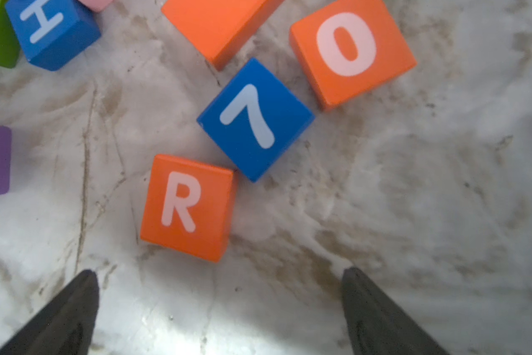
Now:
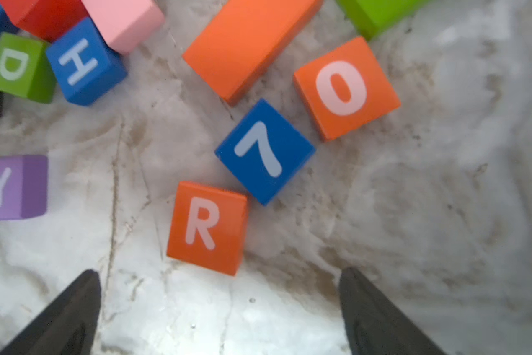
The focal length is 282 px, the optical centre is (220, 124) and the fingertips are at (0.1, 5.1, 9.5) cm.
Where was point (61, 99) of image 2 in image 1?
[25, 63]
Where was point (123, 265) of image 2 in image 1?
[94, 250]
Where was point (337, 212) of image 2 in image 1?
[337, 191]
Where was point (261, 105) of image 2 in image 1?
[252, 65]
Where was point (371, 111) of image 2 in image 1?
[380, 71]
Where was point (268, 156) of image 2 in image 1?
[258, 124]
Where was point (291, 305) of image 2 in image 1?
[282, 294]
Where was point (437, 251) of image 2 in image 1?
[451, 235]
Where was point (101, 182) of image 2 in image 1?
[70, 157]
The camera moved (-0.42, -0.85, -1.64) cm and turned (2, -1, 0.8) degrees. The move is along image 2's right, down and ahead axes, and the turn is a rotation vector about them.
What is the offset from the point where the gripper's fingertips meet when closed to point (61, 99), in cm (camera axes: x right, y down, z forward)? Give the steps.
Same point in image 1: (25, 63)
Lens distortion: small
Without the rotation = (25, 63) rotated by (-2, 1, -0.8) degrees = (33, 77)
Parallax in x = 33 - 61 = -28 px
Pixels from centre = 33 - 220 = -187 px
Depth = (focal length × move right - pixels from centre × move ahead) / parallax = (282 × (-0.42) - (-187) × (-1.64)) / (-28) = (-118.44 - 306.68) / (-28) = -425.12 / (-28) = 15.2 cm
Right of the camera ≈ -8.6 cm
Down from the camera ≈ -1.2 cm
From the fingertips = (right, down, depth) - fingertips = (-8.6, -1.2, 15.2) - (0.1, 5.1, 9.5) = (-8.7, -6.3, 5.7) cm
Would the fingertips close on that exact spot? no
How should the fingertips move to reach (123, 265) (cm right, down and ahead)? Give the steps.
Same point in image 1: (94, 250)
Lens distortion: small
Without the rotation = (94, 250) rotated by (-2, 1, -0.8) degrees = (100, 263)
Parallax in x = 100 - 123 = -23 px
Pixels from centre = 100 - 220 = -120 px
Depth = (focal length × move right - pixels from centre × move ahead) / parallax = (282 × (-0.42) - (-120) × (-1.64)) / (-23) = (-118.44 - 196.8) / (-23) = -315.24 / (-23) = 13.7 cm
Right of the camera ≈ -4.7 cm
Down from the camera ≈ 6.4 cm
From the fingertips = (right, down, depth) - fingertips = (-4.7, 6.4, 13.7) - (0.1, 5.1, 9.5) = (-4.8, 1.3, 4.2) cm
Would the fingertips close on that exact spot? no
